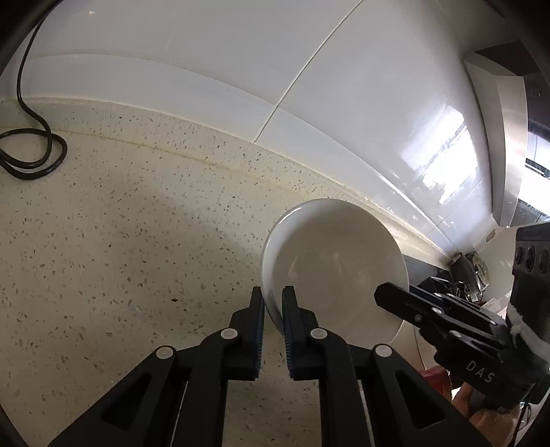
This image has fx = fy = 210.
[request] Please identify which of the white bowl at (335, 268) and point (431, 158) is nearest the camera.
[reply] the white bowl at (335, 268)
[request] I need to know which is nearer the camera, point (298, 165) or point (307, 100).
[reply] point (307, 100)
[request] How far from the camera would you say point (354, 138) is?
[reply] about 25.2 cm
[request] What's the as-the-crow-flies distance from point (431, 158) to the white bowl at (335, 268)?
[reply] about 33.1 cm
